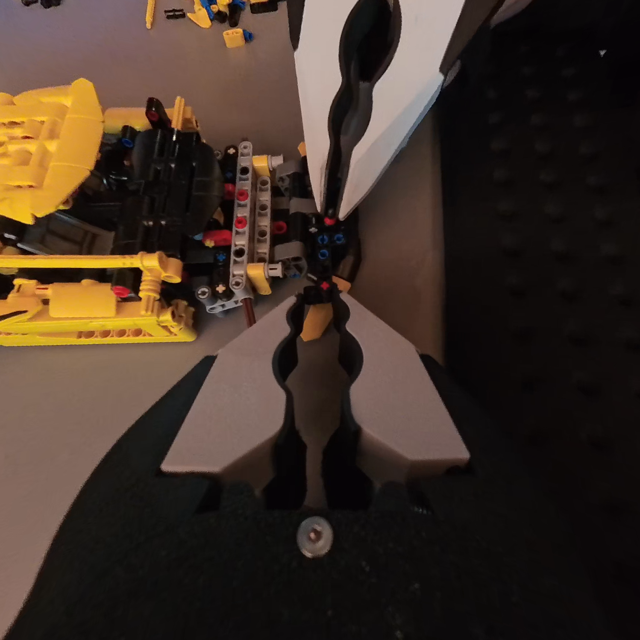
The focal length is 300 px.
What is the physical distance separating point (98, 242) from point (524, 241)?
0.21 metres

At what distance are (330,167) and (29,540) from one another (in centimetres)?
21.1

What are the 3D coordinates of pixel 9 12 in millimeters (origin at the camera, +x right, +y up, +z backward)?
(-277, 274, -279)

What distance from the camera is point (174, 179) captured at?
14.3cm

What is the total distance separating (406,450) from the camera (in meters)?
0.07

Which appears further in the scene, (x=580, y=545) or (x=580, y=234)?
(x=580, y=234)

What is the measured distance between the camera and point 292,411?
0.251 ft

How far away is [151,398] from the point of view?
0.15 m

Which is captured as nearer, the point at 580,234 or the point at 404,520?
the point at 404,520

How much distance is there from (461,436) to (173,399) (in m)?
0.07

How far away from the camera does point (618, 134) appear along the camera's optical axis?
171mm

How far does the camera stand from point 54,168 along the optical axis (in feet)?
0.37

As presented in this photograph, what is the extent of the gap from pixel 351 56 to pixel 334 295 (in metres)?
0.10

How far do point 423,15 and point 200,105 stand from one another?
17.4 cm

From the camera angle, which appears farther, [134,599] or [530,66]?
[530,66]

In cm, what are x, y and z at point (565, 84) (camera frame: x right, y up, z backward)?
(15.1, 14.4, -18.7)

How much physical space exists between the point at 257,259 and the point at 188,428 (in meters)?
0.09

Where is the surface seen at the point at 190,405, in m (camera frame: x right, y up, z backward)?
(-0.033, -0.022, -0.078)

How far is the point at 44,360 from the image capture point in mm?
161

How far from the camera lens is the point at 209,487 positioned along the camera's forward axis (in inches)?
2.37

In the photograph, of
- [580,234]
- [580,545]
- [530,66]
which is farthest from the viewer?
[530,66]

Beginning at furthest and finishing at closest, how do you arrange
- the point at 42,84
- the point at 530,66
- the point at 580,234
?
the point at 42,84 > the point at 530,66 > the point at 580,234

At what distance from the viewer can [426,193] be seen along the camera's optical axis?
18.9 centimetres
